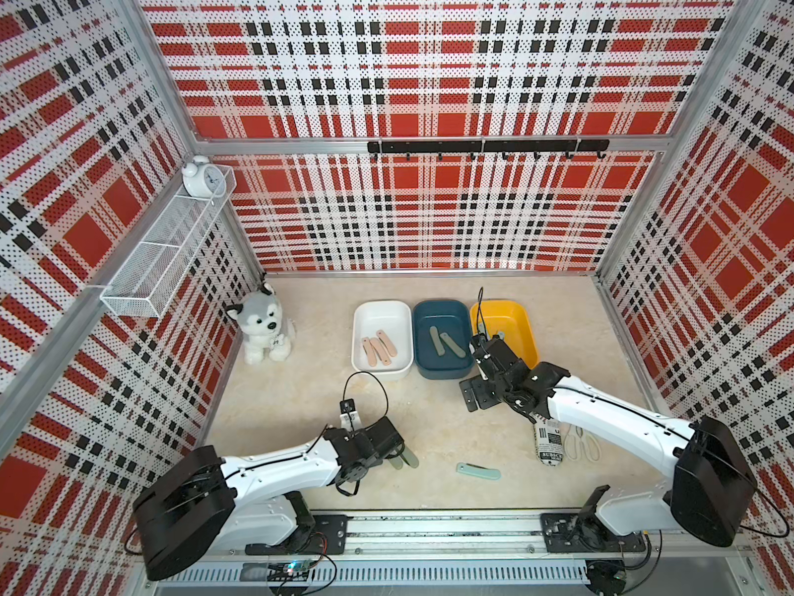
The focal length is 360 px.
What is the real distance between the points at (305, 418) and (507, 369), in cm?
56.3
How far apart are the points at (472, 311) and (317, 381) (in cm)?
47.7
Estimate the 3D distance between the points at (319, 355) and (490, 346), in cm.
56.5
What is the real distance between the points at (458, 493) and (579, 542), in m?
0.254
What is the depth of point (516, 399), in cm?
59.9
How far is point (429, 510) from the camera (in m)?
0.787
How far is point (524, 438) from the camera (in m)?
0.886
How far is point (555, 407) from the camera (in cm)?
55.4
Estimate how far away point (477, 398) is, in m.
0.751
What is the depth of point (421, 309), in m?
1.070
